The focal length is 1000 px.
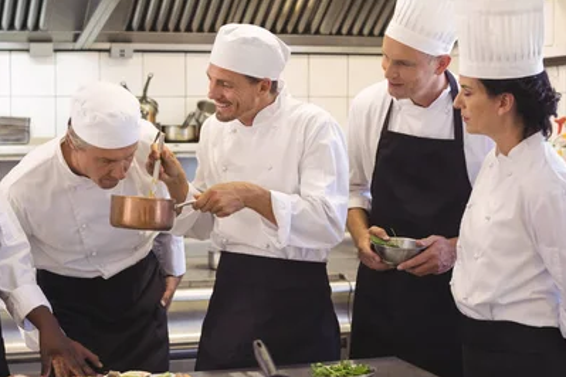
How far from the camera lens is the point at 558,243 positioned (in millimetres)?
2373

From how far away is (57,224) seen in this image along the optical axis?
307 centimetres

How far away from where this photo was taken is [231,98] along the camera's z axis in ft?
9.77

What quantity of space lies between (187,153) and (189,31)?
0.55 m

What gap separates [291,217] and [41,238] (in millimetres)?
823

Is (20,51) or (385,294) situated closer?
(385,294)

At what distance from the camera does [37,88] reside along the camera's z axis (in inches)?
183

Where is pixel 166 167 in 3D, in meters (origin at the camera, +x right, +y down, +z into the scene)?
(-0.34, -0.06, 2.93)

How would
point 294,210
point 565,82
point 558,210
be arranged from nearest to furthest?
1. point 558,210
2. point 294,210
3. point 565,82

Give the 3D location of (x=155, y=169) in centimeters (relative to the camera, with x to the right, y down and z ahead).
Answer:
(-36, -5, 280)

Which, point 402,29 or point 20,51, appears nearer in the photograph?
point 402,29

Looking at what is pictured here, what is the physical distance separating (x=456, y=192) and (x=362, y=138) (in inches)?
16.3

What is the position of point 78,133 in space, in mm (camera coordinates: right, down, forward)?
(-596, -160, 2893)

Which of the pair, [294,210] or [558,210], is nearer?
[558,210]

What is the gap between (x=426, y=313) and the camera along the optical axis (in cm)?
297

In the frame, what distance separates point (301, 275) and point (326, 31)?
1.98m

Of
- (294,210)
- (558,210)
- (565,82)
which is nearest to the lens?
(558,210)

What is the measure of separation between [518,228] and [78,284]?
140 centimetres

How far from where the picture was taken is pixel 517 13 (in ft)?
8.61

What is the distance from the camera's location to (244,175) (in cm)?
304

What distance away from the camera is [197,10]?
437 centimetres

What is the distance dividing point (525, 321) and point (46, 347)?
1.24 metres

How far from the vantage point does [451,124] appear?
3087 millimetres
